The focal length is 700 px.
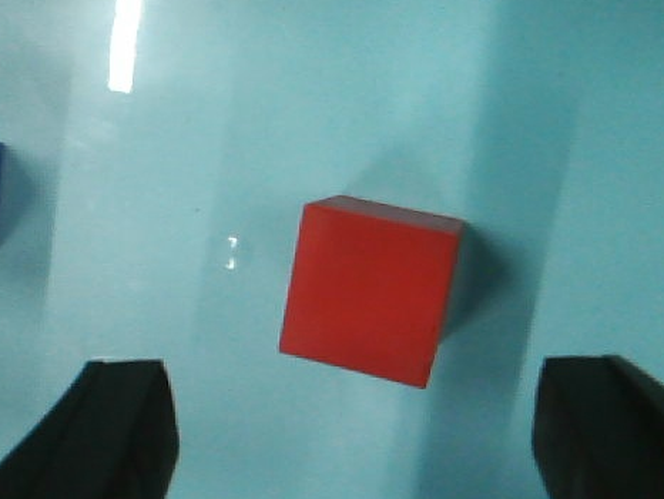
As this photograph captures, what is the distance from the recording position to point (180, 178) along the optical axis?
0.208 metres

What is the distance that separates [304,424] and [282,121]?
88mm

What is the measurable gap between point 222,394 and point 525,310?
0.091m

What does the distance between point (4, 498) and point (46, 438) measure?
12mm

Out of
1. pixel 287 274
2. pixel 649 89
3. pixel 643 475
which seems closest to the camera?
pixel 643 475

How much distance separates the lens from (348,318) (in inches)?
6.00

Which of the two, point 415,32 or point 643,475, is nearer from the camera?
point 643,475

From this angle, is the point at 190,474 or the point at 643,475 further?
the point at 190,474

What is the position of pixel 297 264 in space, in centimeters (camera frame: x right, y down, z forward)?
(-0.8, 0.3, 15.4)

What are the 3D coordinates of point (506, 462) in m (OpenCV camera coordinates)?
(0.048, 0.059, 0.197)

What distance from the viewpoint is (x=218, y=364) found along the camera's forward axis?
0.694 ft

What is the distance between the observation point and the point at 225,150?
0.204 meters

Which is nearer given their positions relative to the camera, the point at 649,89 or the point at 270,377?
the point at 649,89

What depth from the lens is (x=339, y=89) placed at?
0.642ft

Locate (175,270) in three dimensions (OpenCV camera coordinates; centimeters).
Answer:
(-4.6, 0.6, 21.1)

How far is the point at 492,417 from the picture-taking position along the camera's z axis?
0.645ft

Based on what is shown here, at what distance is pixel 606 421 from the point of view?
0.310ft

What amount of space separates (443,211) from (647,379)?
0.324ft

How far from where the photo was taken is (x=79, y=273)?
217mm

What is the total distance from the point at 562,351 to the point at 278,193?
9.0 cm

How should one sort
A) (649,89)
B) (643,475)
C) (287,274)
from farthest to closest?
(287,274) → (649,89) → (643,475)

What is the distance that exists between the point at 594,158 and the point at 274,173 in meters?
0.087

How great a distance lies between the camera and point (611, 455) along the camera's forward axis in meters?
0.089
